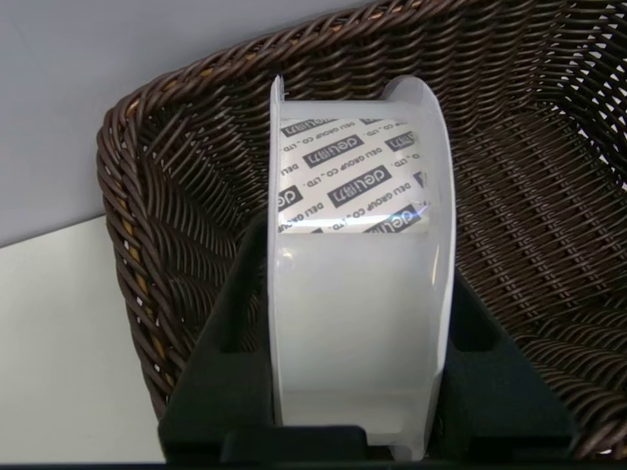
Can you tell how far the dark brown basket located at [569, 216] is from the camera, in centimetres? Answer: 25.4
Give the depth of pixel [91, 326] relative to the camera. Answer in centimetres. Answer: 25.1
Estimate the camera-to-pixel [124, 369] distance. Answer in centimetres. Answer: 24.0
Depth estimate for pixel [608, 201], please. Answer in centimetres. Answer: 25.6
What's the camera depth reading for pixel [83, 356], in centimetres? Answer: 24.4
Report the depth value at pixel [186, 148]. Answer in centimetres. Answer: 19.5
